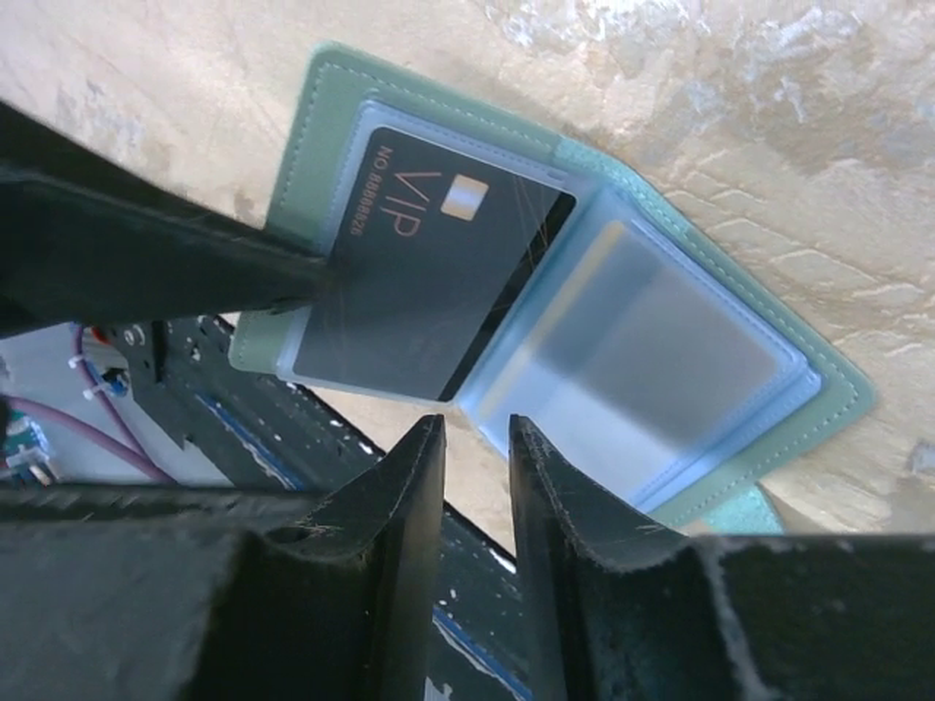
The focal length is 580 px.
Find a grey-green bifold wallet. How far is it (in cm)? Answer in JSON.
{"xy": [517, 276], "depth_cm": 16.1}
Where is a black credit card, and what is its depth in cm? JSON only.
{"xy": [446, 232], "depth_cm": 14.5}
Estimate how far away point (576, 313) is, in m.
0.160
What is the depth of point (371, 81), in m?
0.118
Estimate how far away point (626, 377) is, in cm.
15.8
